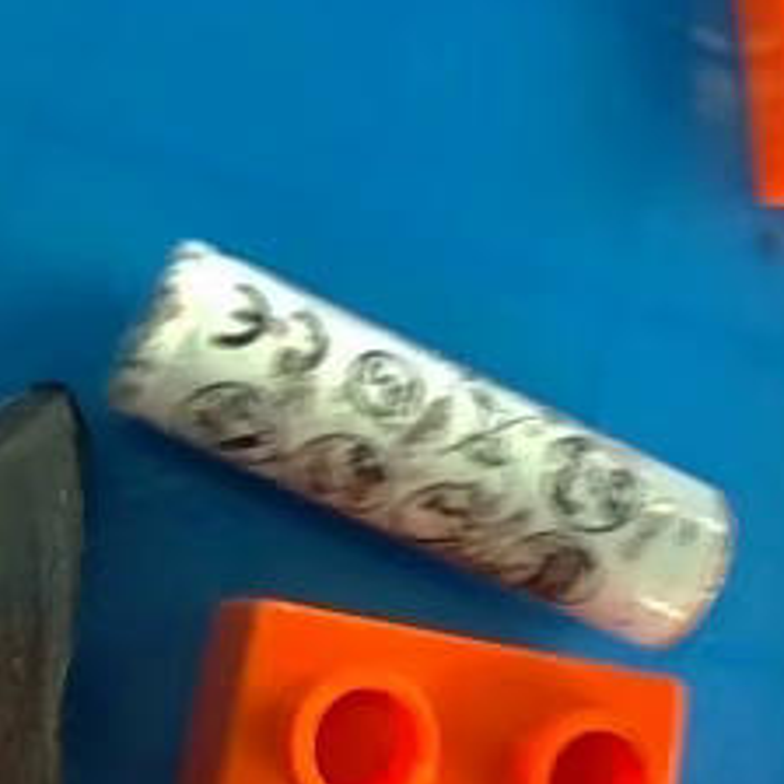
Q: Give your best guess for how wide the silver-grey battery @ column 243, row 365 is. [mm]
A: 14mm
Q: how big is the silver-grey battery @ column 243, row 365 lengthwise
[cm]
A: 5.0cm
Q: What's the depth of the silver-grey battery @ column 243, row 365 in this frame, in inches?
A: 4.0in
